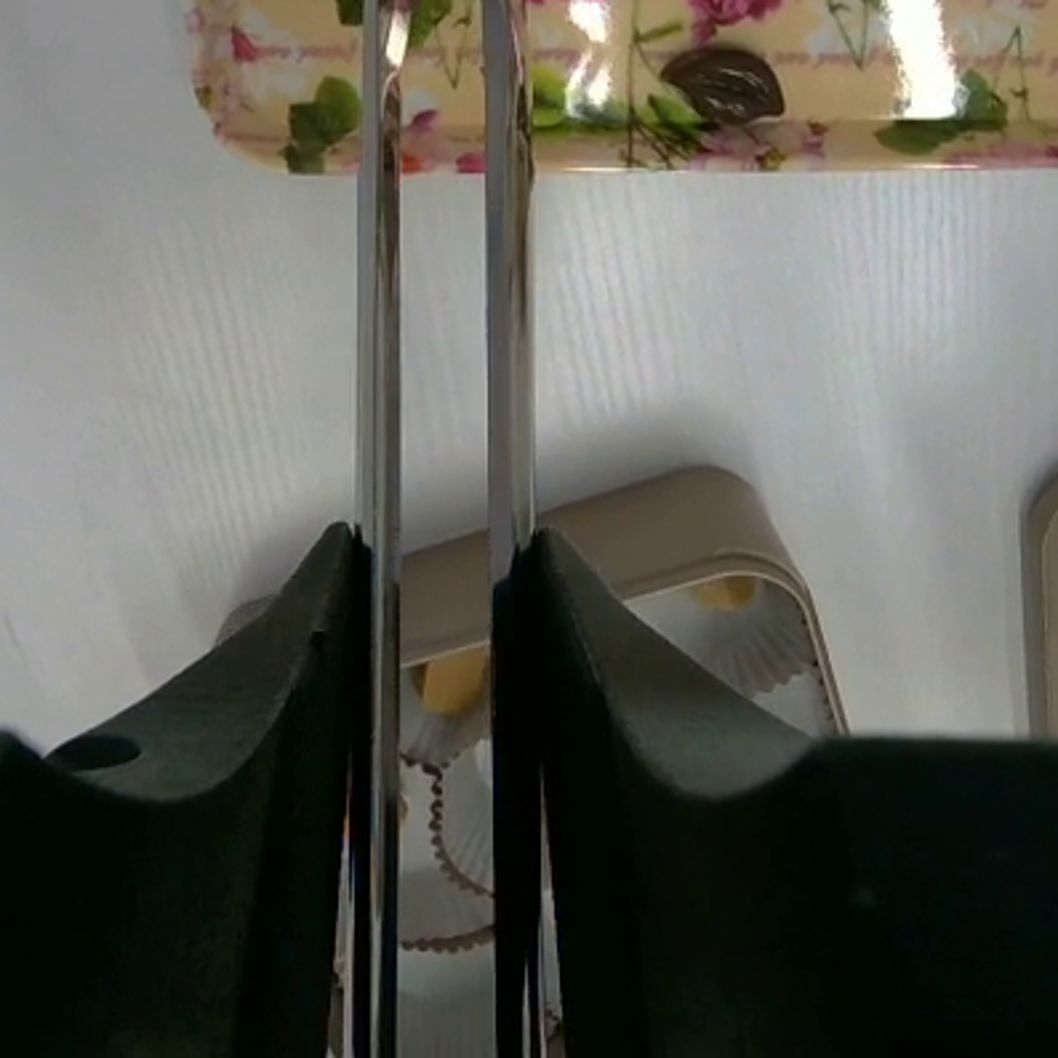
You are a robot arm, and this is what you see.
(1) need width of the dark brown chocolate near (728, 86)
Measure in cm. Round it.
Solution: Approximately 2 centimetres.
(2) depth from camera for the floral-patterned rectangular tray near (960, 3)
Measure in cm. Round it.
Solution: Approximately 26 centimetres.
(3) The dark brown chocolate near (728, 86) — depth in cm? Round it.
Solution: Approximately 26 centimetres.
